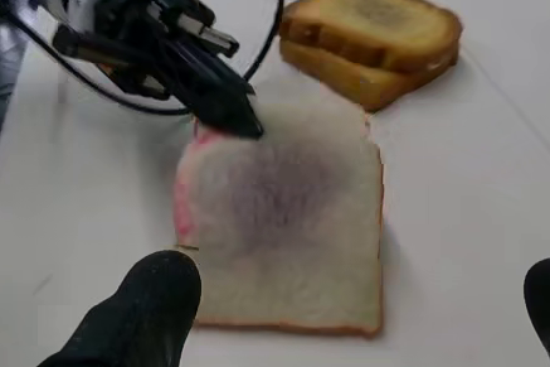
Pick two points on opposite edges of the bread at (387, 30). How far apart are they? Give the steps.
Actual size ≈ 13.2 cm
Edge pixels: (297, 1), (449, 50)
Size in pixels = √((449 - 297)² + (50 - 1)²) = 160 px
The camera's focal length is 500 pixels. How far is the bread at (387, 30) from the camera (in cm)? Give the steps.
Distance = focal length · actual size / size in pixels = 500 · 13.2 / 160 = 41.2 cm
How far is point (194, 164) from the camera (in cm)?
27.0
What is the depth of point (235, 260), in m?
0.27
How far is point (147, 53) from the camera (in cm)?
24.7
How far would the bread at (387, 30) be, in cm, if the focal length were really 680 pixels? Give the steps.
Distance = focal length · actual size / size in pixels = 680 · 13.2 / 160 = 56.1 cm
